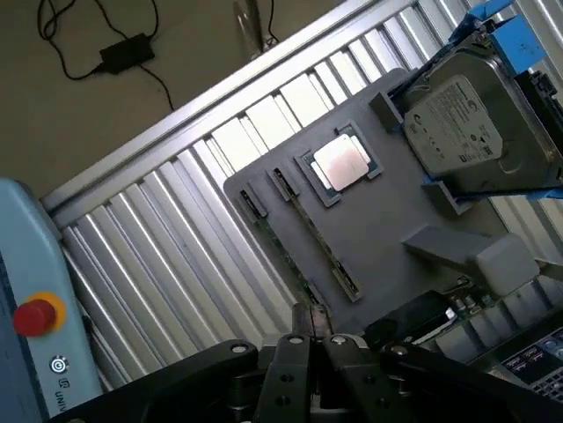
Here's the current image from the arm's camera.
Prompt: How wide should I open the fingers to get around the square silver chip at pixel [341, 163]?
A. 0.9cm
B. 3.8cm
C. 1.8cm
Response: B

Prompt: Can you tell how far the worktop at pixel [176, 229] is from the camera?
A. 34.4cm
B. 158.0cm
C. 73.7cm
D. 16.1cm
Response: A

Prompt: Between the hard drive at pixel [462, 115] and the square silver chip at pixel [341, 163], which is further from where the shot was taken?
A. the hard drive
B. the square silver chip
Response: B

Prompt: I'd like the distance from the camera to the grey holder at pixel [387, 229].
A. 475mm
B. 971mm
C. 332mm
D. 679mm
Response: C

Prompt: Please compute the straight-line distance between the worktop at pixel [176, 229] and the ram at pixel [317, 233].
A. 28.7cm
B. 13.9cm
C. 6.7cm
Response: B

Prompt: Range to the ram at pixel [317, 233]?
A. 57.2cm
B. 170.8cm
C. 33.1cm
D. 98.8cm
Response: C

